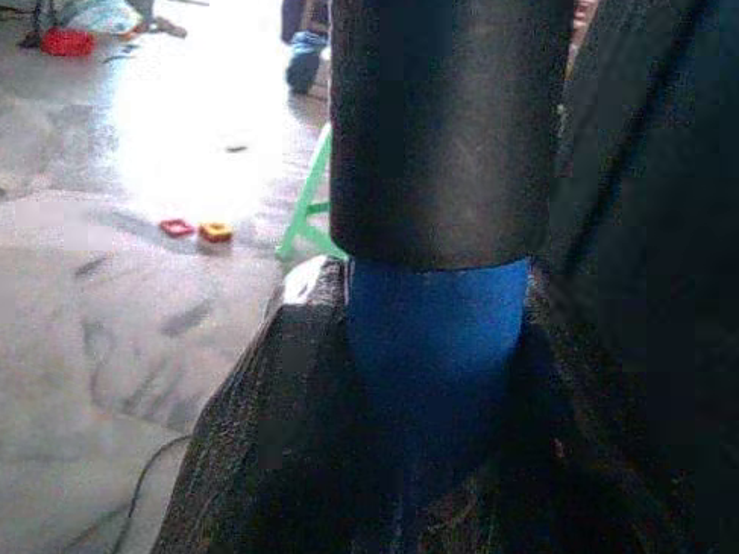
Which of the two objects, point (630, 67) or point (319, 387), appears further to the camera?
point (630, 67)

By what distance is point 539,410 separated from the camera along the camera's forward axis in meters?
0.066

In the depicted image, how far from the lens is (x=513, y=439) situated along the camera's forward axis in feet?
0.236

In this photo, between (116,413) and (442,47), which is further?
(116,413)

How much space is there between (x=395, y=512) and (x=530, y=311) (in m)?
0.029

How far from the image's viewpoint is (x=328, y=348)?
69 mm

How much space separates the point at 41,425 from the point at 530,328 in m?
1.103

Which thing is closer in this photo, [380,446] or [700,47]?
[380,446]

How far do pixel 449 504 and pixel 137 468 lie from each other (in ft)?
3.344

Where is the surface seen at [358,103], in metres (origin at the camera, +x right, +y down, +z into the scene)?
(-0.001, -0.017, 0.061)

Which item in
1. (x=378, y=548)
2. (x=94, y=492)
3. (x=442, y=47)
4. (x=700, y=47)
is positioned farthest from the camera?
(x=94, y=492)

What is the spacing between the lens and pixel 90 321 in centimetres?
122.8

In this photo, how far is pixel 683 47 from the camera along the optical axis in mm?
516

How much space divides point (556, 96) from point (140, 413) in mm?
1123

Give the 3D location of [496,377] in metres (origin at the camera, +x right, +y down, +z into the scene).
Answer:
(0.014, 0.011, 0.069)

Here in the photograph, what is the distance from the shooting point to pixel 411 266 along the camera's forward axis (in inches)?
2.43

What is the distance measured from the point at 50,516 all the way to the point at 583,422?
100.9 cm

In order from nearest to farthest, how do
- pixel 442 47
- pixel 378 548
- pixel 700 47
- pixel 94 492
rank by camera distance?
pixel 442 47, pixel 378 548, pixel 700 47, pixel 94 492

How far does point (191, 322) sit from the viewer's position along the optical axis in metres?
1.305

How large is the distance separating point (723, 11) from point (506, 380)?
0.553 m

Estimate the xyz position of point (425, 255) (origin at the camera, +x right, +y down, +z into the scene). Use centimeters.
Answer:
(0.5, -0.2, 6.1)

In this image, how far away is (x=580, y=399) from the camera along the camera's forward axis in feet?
0.208

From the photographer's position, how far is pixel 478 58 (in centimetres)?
5.7
